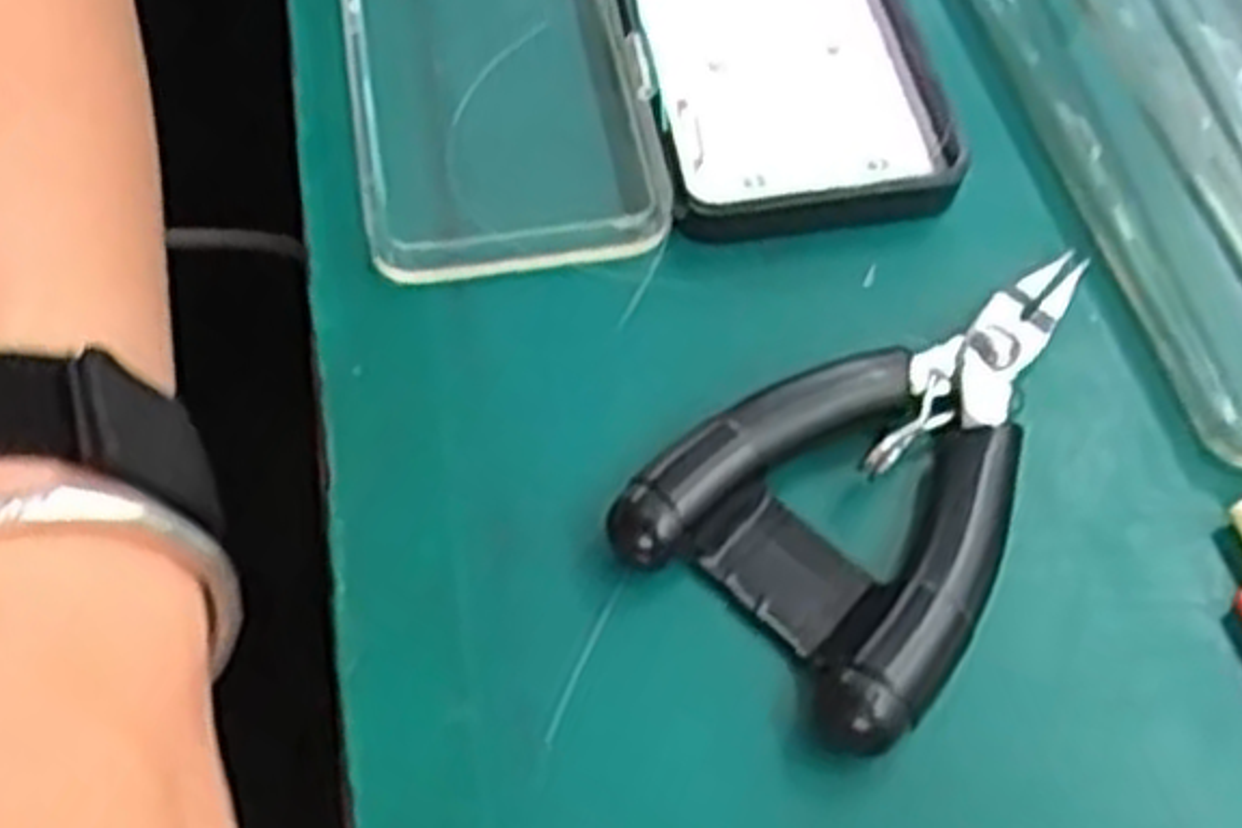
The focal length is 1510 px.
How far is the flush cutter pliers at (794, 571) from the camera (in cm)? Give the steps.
Opposite edges: (1078, 258), (755, 623)
Real size across the line of sight ~ 8.0 cm
Size in the image = sqrt((1078 - 755)**2 + (623 - 258)**2) = 487 px
Depth = focal length * real size / size in the image = 1510 * 8.0 / 487 = 24.8 cm
